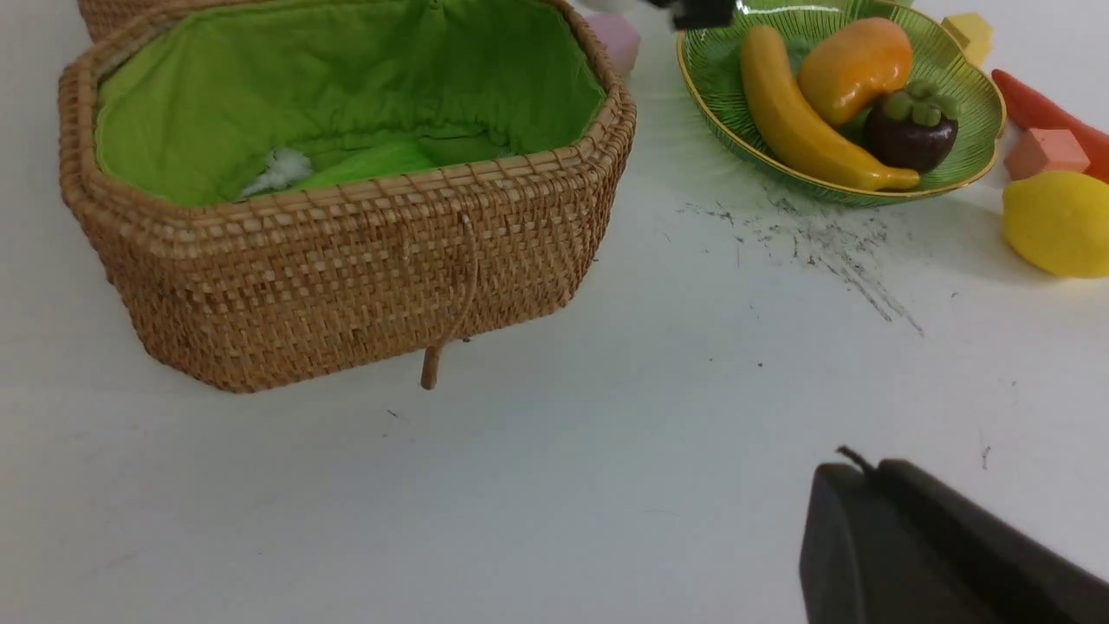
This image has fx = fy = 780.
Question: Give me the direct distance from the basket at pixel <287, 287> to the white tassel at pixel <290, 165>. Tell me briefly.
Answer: Looks like 12.5cm.

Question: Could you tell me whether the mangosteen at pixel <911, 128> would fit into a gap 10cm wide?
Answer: Yes.

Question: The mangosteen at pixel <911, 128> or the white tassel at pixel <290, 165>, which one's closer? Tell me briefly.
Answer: The white tassel, it seems.

